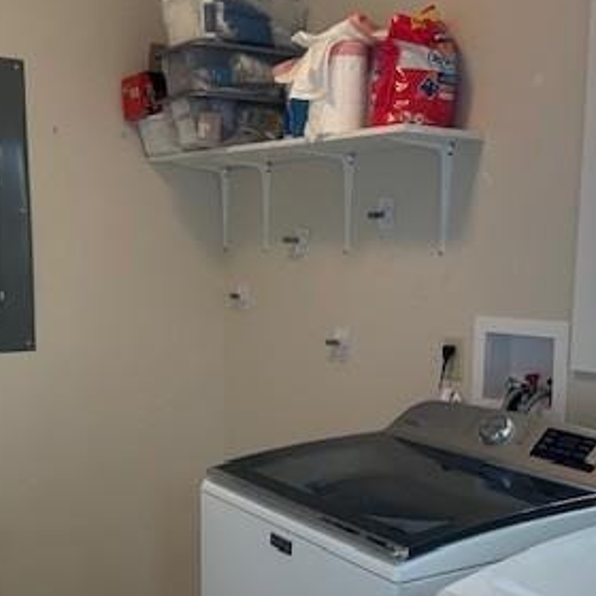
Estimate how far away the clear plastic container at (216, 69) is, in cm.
250.0
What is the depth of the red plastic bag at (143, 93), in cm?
275.8
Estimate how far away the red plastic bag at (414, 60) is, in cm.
207.4
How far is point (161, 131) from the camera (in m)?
2.789
